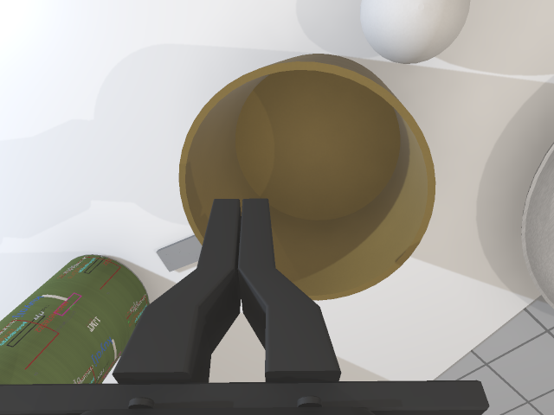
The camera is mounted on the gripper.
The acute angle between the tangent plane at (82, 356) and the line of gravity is 0°.
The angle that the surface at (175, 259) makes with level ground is 0°.
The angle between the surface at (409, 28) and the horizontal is 23°.
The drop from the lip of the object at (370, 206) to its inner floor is 67 millimetres.
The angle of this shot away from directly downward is 26°.
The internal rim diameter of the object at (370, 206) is 91 millimetres.
